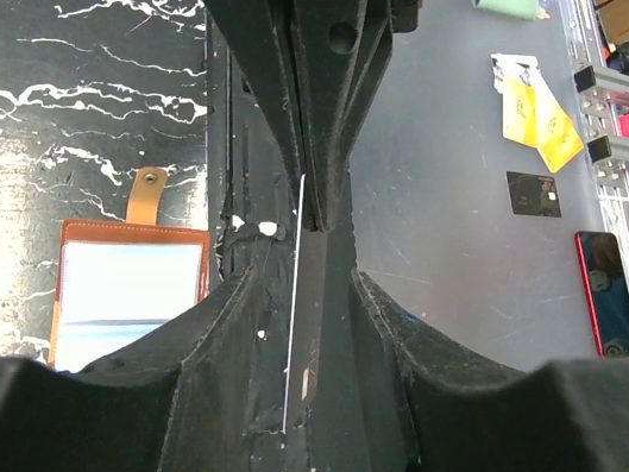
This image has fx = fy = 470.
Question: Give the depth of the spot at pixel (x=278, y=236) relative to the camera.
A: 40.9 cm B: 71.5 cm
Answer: A

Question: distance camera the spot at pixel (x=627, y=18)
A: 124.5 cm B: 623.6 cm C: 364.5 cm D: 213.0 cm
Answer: D

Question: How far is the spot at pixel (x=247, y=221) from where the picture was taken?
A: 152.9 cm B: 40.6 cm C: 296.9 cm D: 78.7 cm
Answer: B

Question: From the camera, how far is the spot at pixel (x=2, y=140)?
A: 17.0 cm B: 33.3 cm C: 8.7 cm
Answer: B

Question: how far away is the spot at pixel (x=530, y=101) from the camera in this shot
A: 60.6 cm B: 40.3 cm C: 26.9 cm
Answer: A

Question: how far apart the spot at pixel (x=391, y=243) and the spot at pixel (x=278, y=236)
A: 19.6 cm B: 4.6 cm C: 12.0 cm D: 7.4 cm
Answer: C

